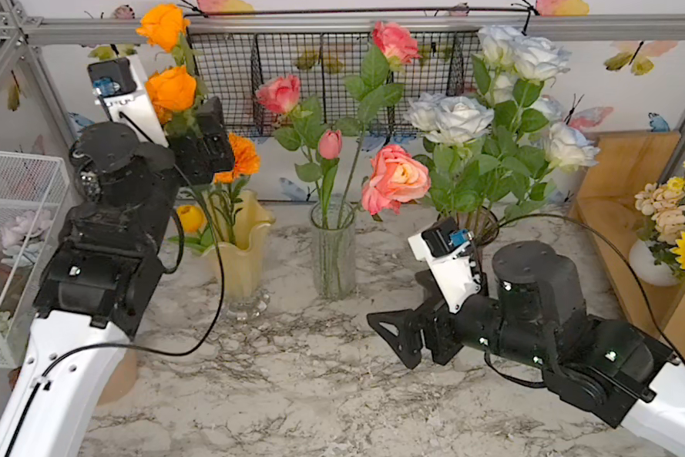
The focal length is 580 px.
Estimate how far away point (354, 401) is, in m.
0.953
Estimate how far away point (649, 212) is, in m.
0.910
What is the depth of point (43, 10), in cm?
94.9
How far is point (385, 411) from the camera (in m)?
0.941
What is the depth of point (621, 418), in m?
0.498
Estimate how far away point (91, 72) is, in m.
0.522
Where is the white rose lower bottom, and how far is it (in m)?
(463, 174), 0.838 m
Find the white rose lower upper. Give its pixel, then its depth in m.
(424, 110), 0.813 m
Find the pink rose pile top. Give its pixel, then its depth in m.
(396, 177), 0.666 m
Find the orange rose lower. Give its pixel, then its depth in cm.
(164, 27), 82.8 cm
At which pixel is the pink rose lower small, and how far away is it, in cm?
(329, 144), 87.3 cm
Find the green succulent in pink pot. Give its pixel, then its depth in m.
(116, 390), 0.960 m
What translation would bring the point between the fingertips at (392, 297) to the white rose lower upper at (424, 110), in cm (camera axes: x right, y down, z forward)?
5.4, -25.4, 12.0
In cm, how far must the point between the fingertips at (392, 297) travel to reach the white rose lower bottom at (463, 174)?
24.9
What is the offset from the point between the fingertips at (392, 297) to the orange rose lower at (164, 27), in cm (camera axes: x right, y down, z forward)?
-31.4, -37.6, 13.5
